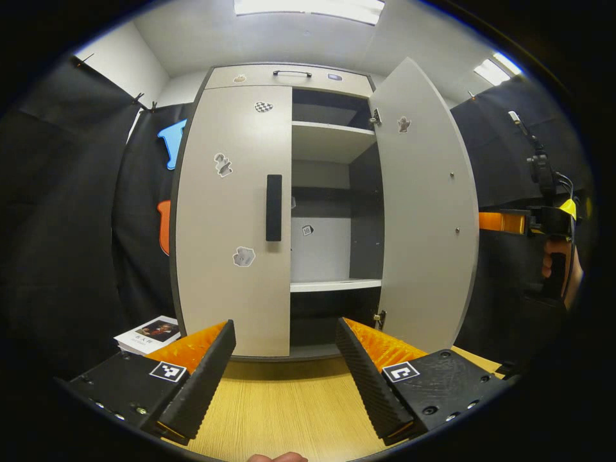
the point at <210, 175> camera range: 37.4 centimetres
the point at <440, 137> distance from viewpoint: 25.3 centimetres
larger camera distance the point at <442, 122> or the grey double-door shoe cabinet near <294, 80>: the grey double-door shoe cabinet near <294, 80>
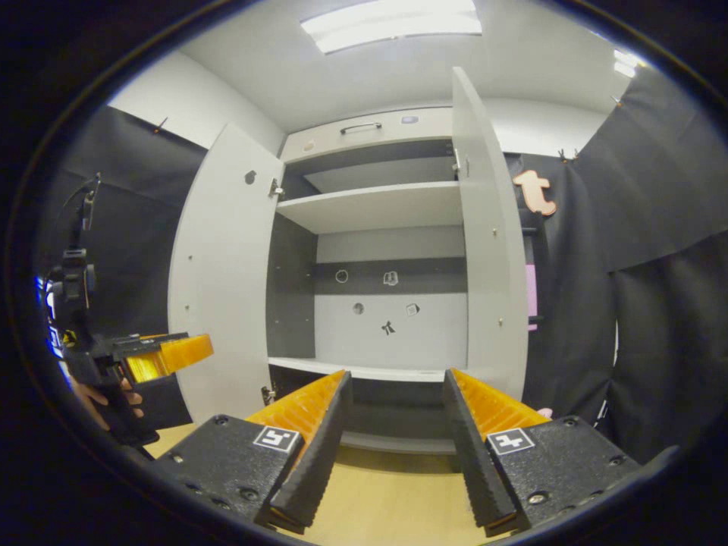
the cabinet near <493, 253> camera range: 22.6 centimetres
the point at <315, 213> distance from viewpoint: 66.4 centimetres
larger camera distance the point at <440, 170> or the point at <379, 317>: the point at <379, 317>
